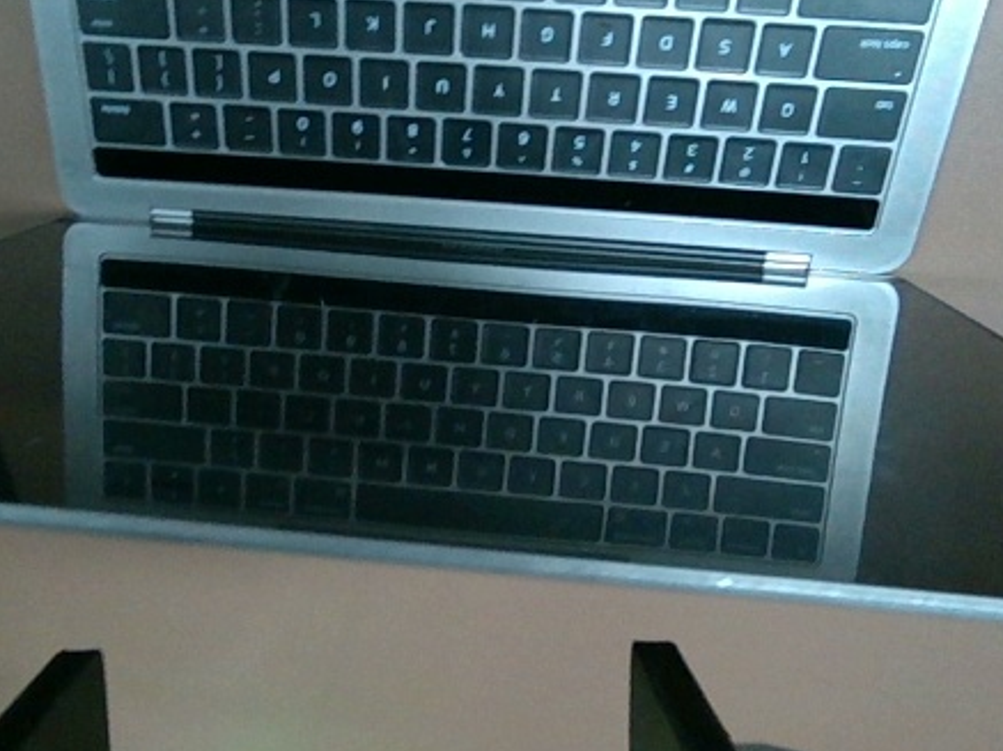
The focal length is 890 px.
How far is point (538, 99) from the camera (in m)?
0.29
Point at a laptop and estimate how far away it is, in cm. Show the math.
Position in the image: (501, 106)
Edge pixels: (60, 173), (935, 173)
Apparent span = 935 - 60 = 875 px
True span: about 30.4 cm
Distance = focal length * true span / apparent span = 890 * 30.4 / 875 = 30.9 cm
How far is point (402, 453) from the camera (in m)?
0.24
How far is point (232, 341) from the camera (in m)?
0.27
